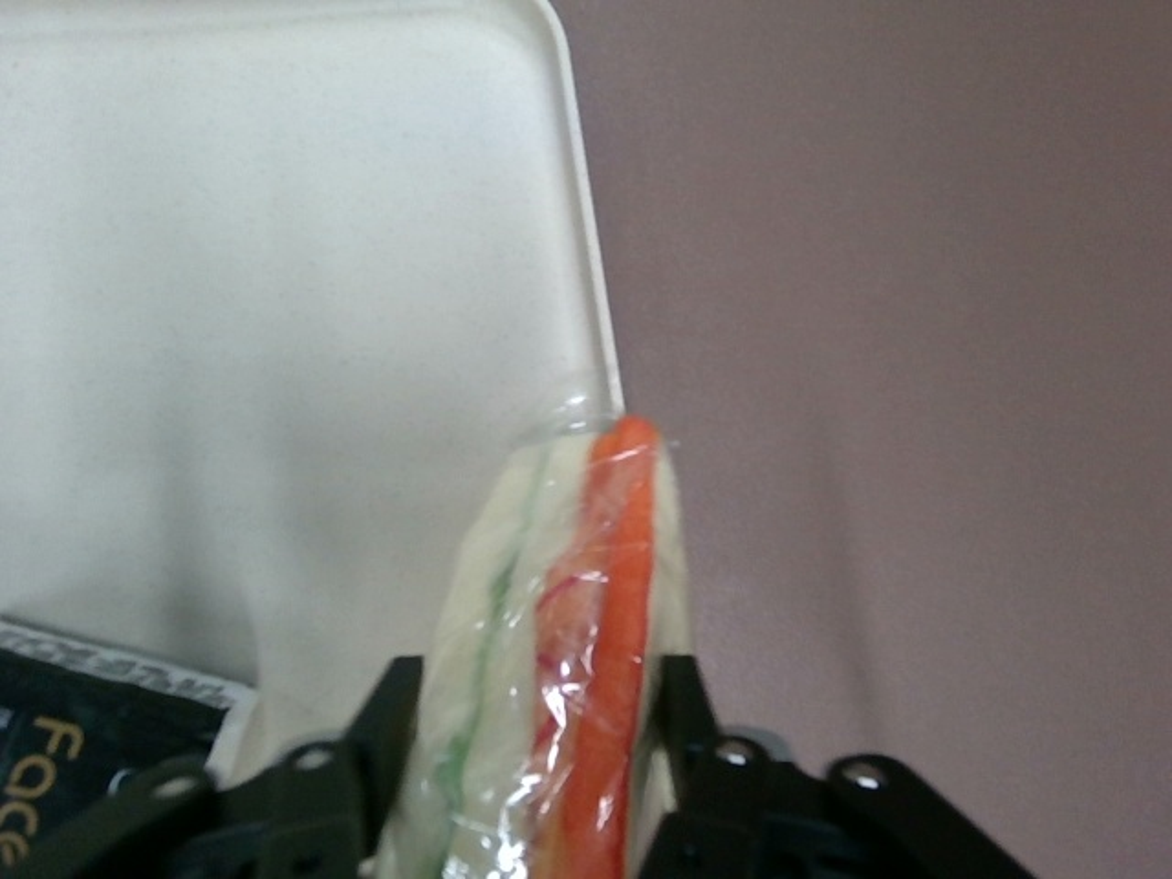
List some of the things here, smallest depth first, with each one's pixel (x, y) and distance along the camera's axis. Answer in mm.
- black packet: [79, 718]; 157 mm
- white tray: [286, 286]; 199 mm

